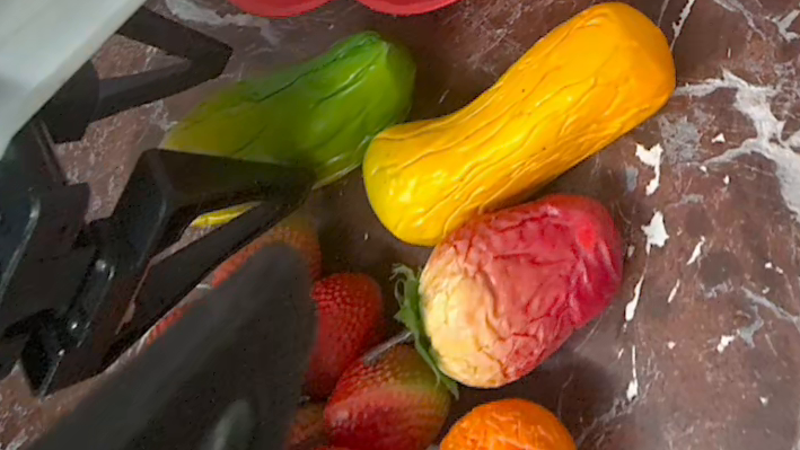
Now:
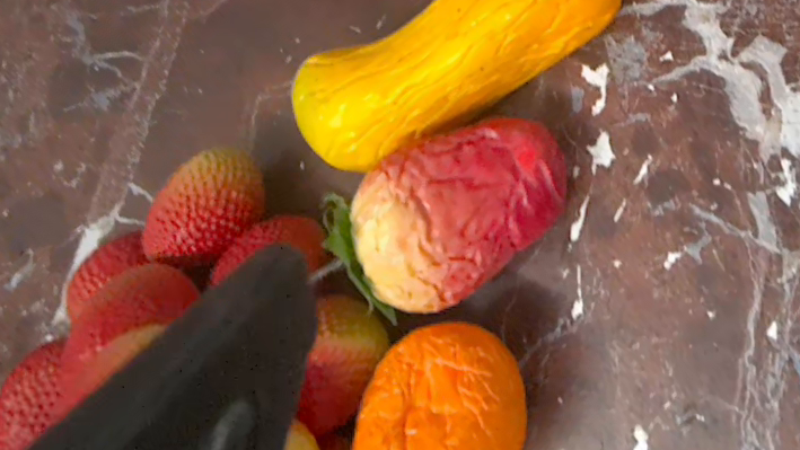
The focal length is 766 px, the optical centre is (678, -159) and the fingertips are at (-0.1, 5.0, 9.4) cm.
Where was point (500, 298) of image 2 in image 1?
[557, 375]
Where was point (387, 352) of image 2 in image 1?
[451, 426]
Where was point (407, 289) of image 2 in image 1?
[473, 363]
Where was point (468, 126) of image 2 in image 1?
[530, 203]
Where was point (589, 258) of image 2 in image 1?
[644, 339]
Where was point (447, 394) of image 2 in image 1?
out of view
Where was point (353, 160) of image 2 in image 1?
[421, 234]
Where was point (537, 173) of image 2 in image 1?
[596, 251]
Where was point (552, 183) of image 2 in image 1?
[609, 261]
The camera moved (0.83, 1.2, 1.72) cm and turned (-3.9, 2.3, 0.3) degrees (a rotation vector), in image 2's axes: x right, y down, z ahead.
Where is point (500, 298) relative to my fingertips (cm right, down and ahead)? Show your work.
In image 1: (557, 375)
Lens distortion: small
Corrected for the turn = (557, 375) rotated by (3.9, -2.3, -0.3) degrees = (534, 305)
Parallax in x = 534 - 500 = 34 px
Pixels from centre = 534 - 678 = -144 px
Depth = (focal length * move right - pixels from centre * move ahead) / parallax = (766 * 0.83 - (-144) * 1.72) / 34 = (635.78 - (-247.68)) / 34 = 883.46 / 34 = 26.0 cm
Right of the camera ~ -6.0 cm
Down from the camera ~ 14.5 cm
From the fingertips = (right, down, depth) - fingertips = (-6.0, 14.5, 26.0) - (-0.1, 5.0, 9.4) = (-5.9, 9.5, 16.6) cm
Is that point where the fingertips would close? no
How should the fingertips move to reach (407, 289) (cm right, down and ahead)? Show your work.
In image 1: (473, 363)
Lens distortion: small
Corrected for the turn = (473, 363) rotated by (3.9, -2.3, -0.3) degrees = (452, 296)
Parallax in x = 452 - 407 = 45 px
Pixels from centre = 452 - 678 = -226 px
Depth = (focal length * move right - pixels from centre * move ahead) / parallax = (766 * 0.83 - (-226) * 1.72) / 45 = (635.78 - (-388.72)) / 45 = 1024.5 / 45 = 22.8 cm
Right of the camera ~ -8.0 cm
Down from the camera ~ 12.5 cm
From the fingertips = (right, down, depth) - fingertips = (-8.0, 12.5, 22.8) - (-0.1, 5.0, 9.4) = (-7.9, 7.5, 13.4) cm
Is that point where the fingertips would close? no
